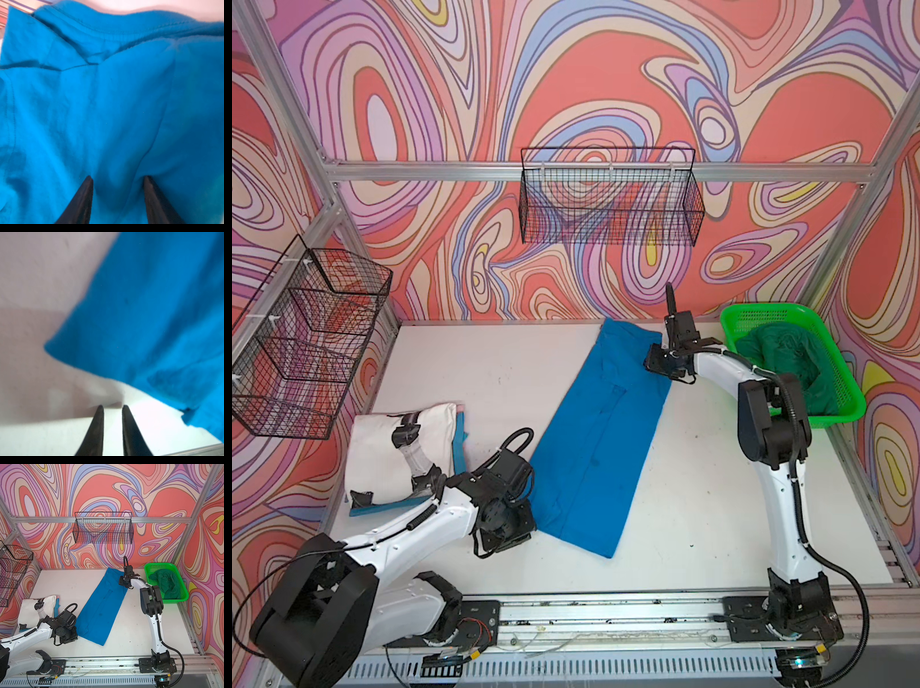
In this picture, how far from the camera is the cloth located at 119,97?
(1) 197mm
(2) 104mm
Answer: (2) 104mm
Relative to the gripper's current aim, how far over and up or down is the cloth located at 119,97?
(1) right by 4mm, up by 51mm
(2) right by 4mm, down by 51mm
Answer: (1) right by 4mm, up by 51mm
